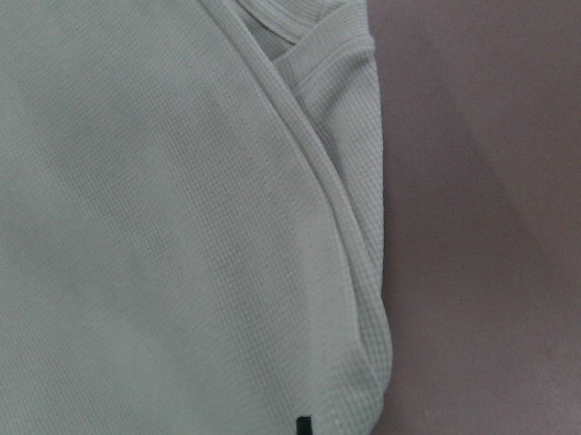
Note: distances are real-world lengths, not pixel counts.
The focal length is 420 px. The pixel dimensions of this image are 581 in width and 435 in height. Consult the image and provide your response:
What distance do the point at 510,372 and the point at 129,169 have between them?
0.669 ft

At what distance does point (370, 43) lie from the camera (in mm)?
189

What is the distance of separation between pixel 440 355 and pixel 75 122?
0.679ft

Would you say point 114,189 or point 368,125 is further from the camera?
point 114,189

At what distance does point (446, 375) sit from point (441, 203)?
79 mm

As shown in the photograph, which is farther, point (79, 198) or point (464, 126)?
point (79, 198)

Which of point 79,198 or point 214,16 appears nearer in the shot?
point 214,16

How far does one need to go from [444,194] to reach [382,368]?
86 mm

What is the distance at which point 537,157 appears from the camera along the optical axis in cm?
19.1

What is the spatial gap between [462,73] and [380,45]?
0.040 m

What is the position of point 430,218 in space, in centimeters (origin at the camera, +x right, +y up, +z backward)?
(6.4, -0.1, -19.4)

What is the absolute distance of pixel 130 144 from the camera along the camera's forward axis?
209 millimetres

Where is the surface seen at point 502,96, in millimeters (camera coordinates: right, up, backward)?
(97, 55, -192)

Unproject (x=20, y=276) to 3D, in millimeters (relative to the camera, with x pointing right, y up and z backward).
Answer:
(-161, -36, -248)

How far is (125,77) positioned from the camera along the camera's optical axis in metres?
0.202

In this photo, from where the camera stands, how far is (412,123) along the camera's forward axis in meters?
0.195

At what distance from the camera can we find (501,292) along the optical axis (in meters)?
0.191

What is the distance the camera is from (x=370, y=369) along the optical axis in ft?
0.622

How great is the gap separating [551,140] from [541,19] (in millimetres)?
56

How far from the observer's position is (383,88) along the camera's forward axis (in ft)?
0.643

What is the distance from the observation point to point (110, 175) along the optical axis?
0.684ft
